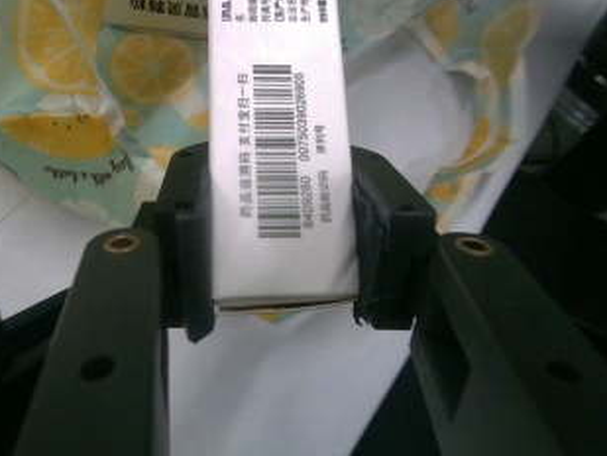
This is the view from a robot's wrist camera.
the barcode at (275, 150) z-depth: 7.9 centimeters
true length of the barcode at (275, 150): 3.4 centimeters
